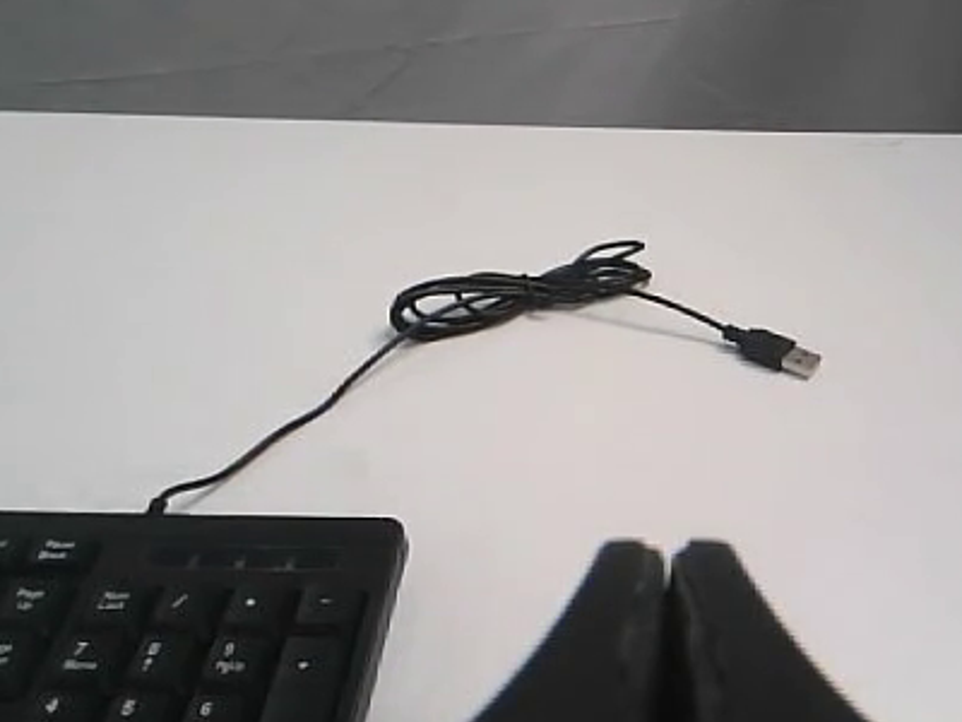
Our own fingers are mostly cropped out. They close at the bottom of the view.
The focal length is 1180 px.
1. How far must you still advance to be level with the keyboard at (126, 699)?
~0.155 metres.
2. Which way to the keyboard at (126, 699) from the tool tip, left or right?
Left.
